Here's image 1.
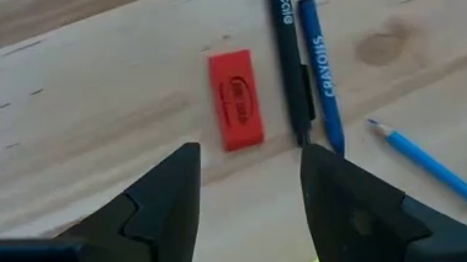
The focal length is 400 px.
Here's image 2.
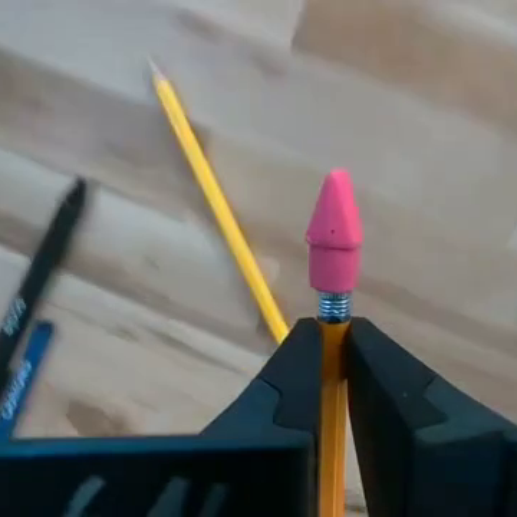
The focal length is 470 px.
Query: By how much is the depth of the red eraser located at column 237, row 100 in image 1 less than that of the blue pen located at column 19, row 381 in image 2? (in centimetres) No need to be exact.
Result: 3 cm
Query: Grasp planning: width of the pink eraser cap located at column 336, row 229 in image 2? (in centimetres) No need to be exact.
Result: Approx. 1 cm
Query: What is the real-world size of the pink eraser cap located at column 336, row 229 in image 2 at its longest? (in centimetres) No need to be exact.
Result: Approx. 3 cm
